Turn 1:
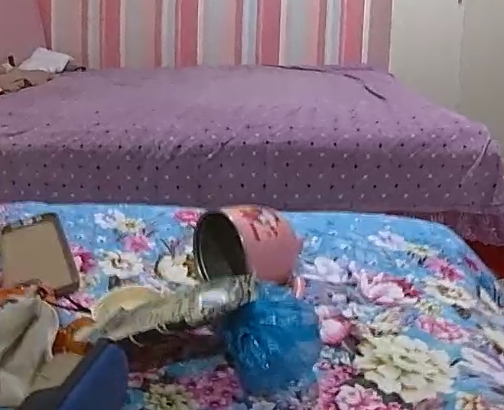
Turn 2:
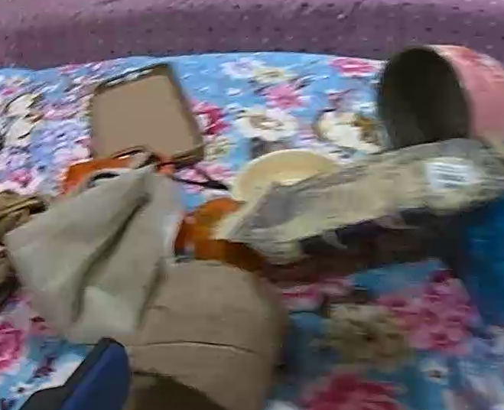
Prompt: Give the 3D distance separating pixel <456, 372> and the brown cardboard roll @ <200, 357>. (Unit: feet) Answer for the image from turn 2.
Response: Between pixel <456, 372> and the brown cardboard roll @ <200, 357>, the distance is 0.3 feet.

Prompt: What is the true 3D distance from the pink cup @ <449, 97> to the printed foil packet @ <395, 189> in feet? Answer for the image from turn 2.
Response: The pink cup @ <449, 97> and the printed foil packet @ <395, 189> sit about 0.3 feet from each other.

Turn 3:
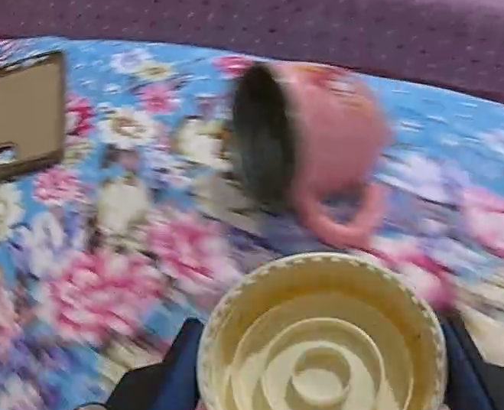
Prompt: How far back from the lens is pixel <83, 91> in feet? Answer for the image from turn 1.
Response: Looking through the camera, pixel <83, 91> is about 5.8 feet away.

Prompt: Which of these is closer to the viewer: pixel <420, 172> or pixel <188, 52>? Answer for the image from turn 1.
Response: Of pixel <188, 52> and pixel <420, 172>, the one nearer the lens is pixel <420, 172>.

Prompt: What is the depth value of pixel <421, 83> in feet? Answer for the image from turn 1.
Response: From the lens, pixel <421, 83> is about 7.5 feet away.

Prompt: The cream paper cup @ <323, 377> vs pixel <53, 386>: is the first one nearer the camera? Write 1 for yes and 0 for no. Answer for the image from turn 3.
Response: 1

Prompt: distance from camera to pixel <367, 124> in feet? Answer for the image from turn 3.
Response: The camera is separated from pixel <367, 124> by 0.8 feet.

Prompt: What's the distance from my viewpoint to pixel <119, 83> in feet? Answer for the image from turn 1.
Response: The range from the camera to pixel <119, 83> is 6.4 feet.

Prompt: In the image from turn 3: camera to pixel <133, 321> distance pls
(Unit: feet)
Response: By my estimate, pixel <133, 321> is 0.7 feet from the camera.

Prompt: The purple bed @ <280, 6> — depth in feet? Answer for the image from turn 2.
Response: The purple bed @ <280, 6> appears at a camera distance of 2.9 feet.

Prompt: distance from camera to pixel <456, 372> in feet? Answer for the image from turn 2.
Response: Pixel <456, 372> has a depth from the camera of 0.5 feet.

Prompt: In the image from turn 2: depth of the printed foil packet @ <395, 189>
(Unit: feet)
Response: From where the picture was taken, the printed foil packet @ <395, 189> is about 0.5 feet away.

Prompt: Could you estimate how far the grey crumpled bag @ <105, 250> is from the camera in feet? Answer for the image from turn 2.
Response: The grey crumpled bag @ <105, 250> sits 0.7 feet from the camera.

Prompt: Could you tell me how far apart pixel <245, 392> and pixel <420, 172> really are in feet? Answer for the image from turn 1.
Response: Straight-line distance, pixel <245, 392> to pixel <420, 172>: 2.9 feet.

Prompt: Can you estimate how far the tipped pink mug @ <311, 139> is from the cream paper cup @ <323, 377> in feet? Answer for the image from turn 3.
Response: As the crow flies, the cream paper cup @ <323, 377> to the tipped pink mug @ <311, 139> is 0.4 feet.

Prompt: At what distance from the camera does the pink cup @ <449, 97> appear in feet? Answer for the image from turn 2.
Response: Measured from the camera, the pink cup @ <449, 97> is 0.8 feet away.

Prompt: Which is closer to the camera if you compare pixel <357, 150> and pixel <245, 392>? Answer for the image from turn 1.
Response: Looking at pixel <357, 150> and pixel <245, 392>, the camera sits closer to pixel <245, 392>.

